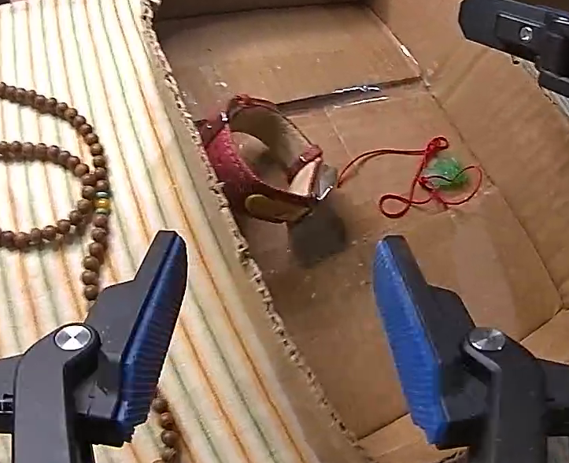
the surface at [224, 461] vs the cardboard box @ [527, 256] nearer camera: The surface at [224, 461]
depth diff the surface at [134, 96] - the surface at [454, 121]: -4.0 cm
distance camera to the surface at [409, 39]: 28.3 cm
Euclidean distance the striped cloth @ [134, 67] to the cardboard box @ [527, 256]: 23.4 cm
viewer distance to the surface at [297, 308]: 19.9 cm
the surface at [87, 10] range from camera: 25.2 cm
